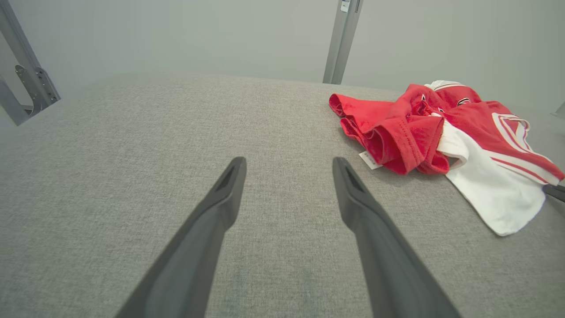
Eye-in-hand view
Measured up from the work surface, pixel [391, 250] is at 0.11 m.
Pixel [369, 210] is 0.10 m above the work surface.
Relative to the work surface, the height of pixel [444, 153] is 0.03 m.
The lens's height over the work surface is 0.17 m.
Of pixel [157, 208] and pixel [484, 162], pixel [157, 208] is lower.
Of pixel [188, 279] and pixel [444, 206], pixel [444, 206] is lower.
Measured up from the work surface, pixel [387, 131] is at 0.05 m.
